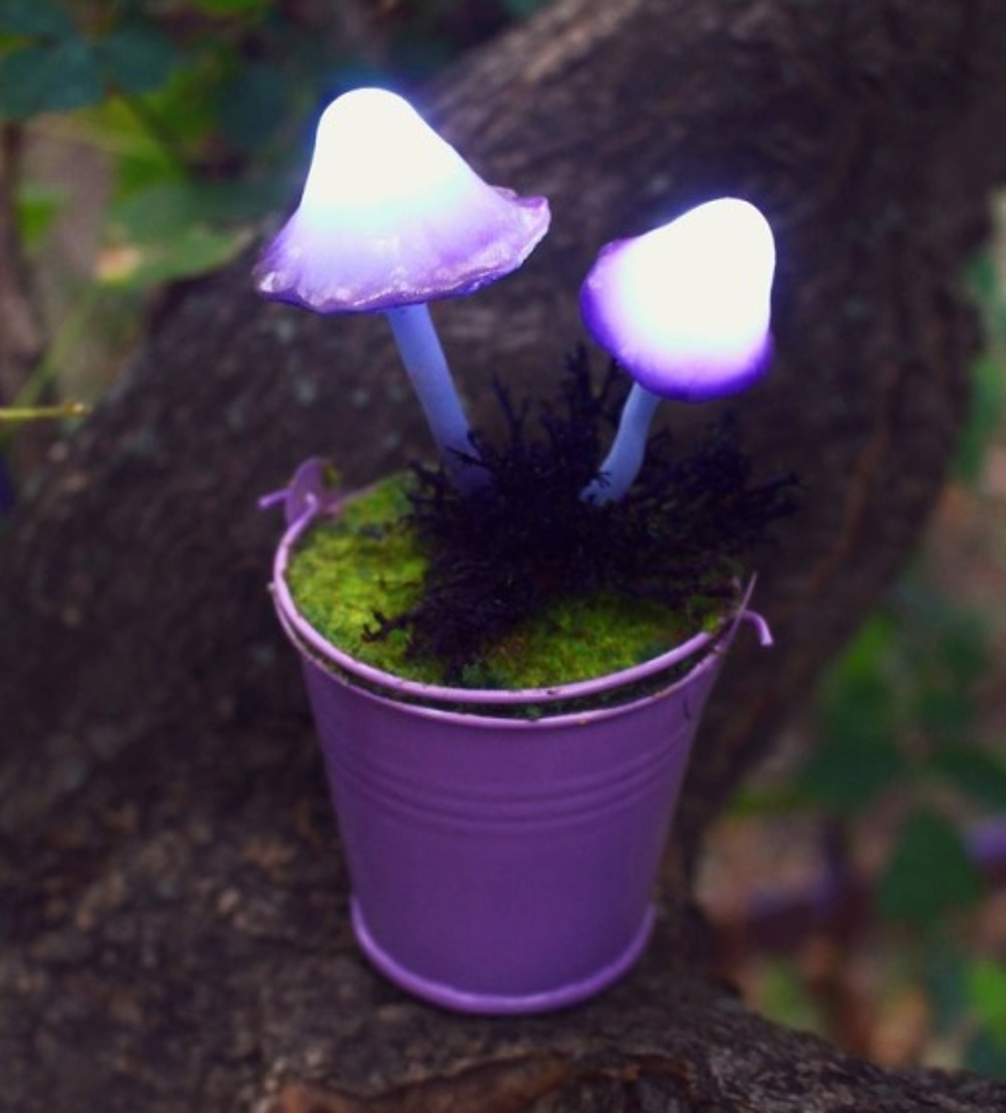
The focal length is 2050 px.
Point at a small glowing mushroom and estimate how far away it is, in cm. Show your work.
Pixel: (397, 242)
Edge pixels: (349, 93), (477, 484)
Apparent span = sqrt((477 - 349)^2 + (484 - 93)^2) = 411 px
Actual span ≈ 5.8 cm
Depth = focal length * actual span / apparent span = 2050 * 5.8 / 411 = 28.9 cm
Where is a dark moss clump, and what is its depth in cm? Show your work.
Pixel: (574, 534)
Edge pixels: (381, 618), (791, 478)
Apparent span = sqrt((791 - 381)^2 + (618 - 478)^2) = 433 px
Actual span ≈ 6.9 cm
Depth = focal length * actual span / apparent span = 2050 * 6.9 / 433 = 32.7 cm
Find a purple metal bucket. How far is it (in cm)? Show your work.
Pixel: (495, 812)
Edge pixels: (274, 566), (636, 957)
Apparent span = sqrt((636 - 274)^2 + (957 - 566)^2) = 533 px
Actual span ≈ 8.7 cm
Depth = focal length * actual span / apparent span = 2050 * 8.7 / 533 = 33.5 cm
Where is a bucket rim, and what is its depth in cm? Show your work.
Pixel: (401, 687)
Edge pixels: (272, 574), (767, 643)
Apparent span = sqrt((767 - 272)^2 + (643 - 574)^2) = 500 px
Actual span ≈ 8.0 cm
Depth = focal length * actual span / apparent span = 2050 * 8.0 / 500 = 32.8 cm
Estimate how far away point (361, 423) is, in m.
0.407
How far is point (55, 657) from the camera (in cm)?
40.9
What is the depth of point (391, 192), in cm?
29.0
